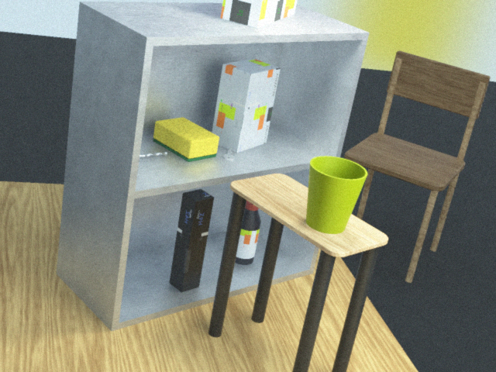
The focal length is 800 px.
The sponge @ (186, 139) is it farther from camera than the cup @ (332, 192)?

Yes

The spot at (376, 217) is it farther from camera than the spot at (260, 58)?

Yes

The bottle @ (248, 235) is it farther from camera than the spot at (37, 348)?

Yes

